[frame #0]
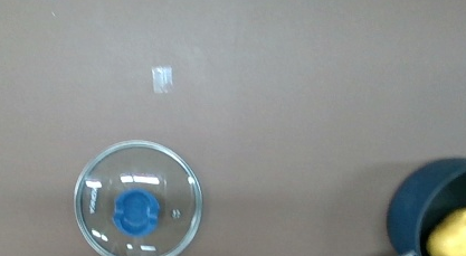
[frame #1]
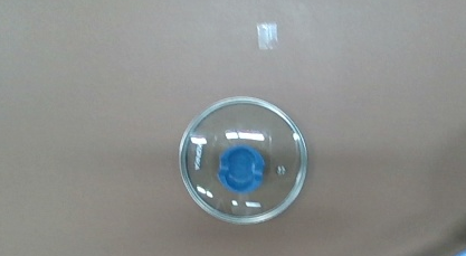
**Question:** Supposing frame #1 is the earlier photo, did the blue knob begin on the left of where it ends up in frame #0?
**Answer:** no

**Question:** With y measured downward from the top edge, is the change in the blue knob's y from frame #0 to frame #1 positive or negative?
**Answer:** negative

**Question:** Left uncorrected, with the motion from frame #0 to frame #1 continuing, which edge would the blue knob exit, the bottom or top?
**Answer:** top

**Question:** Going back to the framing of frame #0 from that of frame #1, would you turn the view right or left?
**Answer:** right

